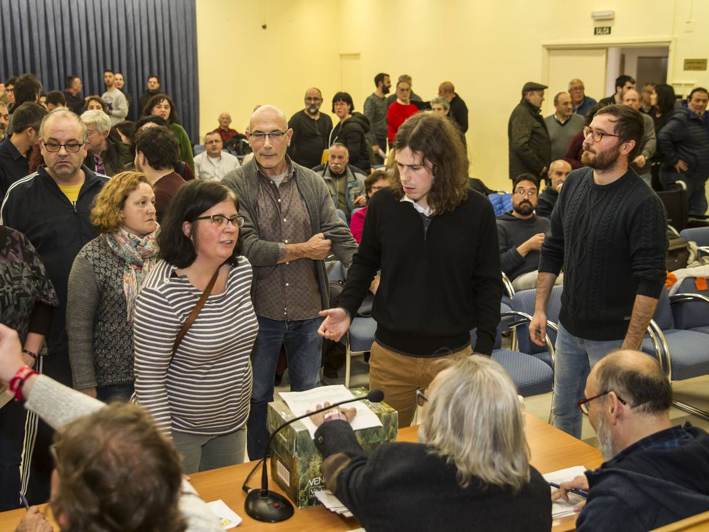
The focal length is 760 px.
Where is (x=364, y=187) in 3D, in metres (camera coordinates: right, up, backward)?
(0.08, 0.64, -6.22)

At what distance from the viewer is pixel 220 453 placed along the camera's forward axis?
8.08 ft

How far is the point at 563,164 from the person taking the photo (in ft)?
19.5

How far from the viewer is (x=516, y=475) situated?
165 centimetres

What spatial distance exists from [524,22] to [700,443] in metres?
9.45

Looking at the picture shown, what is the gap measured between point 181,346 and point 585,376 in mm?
1886

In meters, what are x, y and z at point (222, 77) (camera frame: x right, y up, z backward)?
(-2.31, 3.30, -13.18)

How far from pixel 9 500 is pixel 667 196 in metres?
5.74

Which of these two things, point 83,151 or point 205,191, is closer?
point 205,191

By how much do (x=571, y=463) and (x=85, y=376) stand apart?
5.48 feet

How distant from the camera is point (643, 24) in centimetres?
917

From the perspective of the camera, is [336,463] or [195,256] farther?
[195,256]

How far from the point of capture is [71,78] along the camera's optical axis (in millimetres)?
10945

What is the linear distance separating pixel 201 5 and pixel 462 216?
11.4 meters

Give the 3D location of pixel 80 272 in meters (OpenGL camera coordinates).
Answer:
(-0.96, -0.02, -2.62)

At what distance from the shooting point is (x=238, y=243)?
2.47m

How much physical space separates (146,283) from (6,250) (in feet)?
2.23

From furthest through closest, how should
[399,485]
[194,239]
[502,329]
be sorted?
[502,329], [194,239], [399,485]

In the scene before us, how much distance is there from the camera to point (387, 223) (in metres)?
2.68

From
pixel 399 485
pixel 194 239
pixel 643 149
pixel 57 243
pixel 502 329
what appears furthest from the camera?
pixel 643 149

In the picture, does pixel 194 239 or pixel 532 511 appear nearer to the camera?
pixel 532 511

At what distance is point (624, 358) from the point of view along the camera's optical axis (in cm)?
204

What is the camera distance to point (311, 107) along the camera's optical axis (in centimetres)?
897
